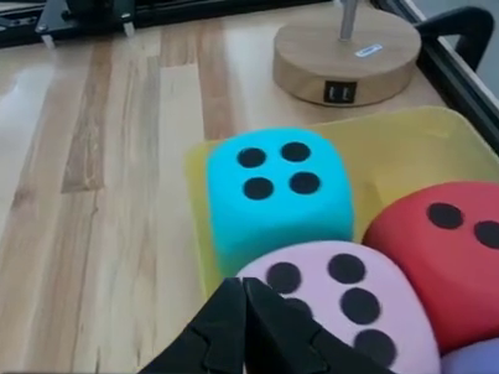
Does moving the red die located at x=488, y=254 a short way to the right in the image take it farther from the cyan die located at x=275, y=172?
yes
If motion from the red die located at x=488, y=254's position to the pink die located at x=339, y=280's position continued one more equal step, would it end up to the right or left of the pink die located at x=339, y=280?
left
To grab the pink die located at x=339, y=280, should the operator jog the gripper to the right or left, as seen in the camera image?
right
